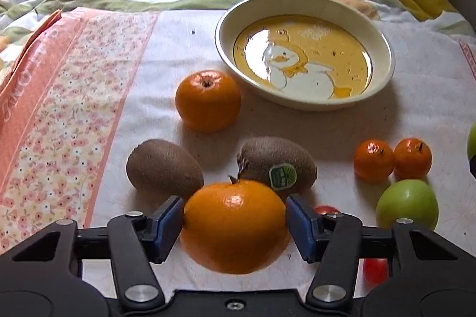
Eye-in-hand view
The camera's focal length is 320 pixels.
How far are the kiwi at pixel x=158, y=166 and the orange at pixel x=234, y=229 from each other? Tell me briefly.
Just about 0.125 metres.
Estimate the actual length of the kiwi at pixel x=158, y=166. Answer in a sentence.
It's 0.062 metres long.
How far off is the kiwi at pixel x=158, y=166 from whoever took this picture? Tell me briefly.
Somewhere near 0.235 metres.
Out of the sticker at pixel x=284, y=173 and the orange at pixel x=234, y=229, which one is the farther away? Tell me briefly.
Looks like the sticker.
